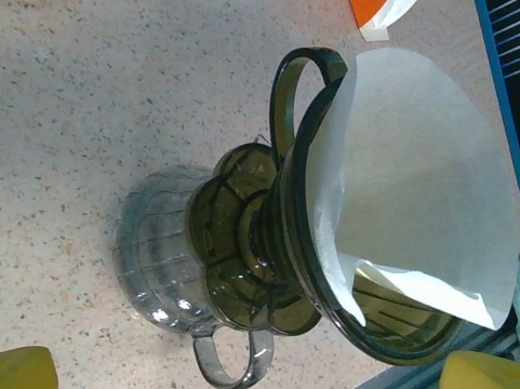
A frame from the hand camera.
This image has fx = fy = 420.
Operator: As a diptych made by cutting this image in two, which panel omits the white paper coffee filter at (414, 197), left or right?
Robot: Left
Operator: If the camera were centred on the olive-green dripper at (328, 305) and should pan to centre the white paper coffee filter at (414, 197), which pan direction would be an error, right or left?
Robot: Left
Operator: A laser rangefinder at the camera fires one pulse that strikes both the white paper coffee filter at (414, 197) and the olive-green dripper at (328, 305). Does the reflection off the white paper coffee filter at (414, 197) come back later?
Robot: Yes
